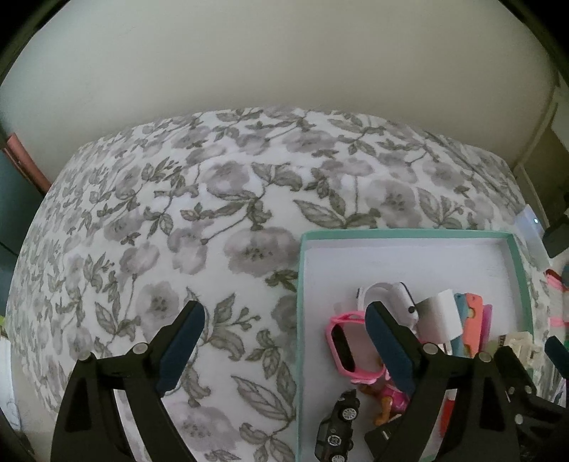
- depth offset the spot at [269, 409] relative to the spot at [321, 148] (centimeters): -13.4
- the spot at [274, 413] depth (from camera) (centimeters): 15.2
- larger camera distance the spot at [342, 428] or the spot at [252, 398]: spot at [252, 398]
